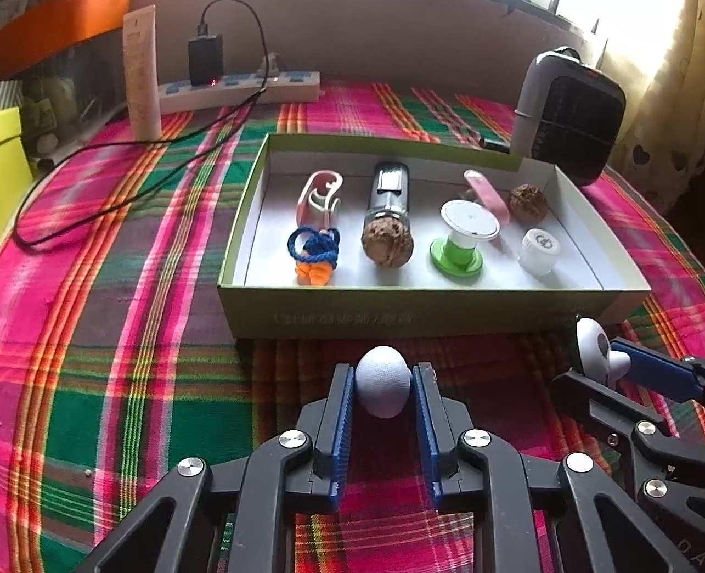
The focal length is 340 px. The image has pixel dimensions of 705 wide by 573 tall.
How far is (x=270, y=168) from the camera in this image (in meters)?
0.235

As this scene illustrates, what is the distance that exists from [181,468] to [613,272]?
0.257 m

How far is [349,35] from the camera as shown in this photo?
445 mm

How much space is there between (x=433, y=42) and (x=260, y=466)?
2.066 ft

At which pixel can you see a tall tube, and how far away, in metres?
(142, 74), 0.232 metres

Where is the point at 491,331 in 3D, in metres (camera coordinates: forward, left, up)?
(0.158, -0.070, -0.023)

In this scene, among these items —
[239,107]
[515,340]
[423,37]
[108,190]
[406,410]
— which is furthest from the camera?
[423,37]

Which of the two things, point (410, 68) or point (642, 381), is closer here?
point (642, 381)

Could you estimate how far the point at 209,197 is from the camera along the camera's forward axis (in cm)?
22.0

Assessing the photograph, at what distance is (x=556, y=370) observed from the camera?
15.0 centimetres

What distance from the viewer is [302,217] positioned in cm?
19.4

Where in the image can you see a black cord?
(132,143)

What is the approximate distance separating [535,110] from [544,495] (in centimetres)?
31.2

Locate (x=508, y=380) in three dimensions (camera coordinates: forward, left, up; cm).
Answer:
(14.6, -7.5, -4.5)

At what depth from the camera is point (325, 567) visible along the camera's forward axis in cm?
9.0

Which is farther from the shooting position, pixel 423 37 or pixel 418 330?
pixel 423 37

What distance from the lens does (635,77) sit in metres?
0.433

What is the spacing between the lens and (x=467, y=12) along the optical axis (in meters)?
0.422

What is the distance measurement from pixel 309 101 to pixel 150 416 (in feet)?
1.234
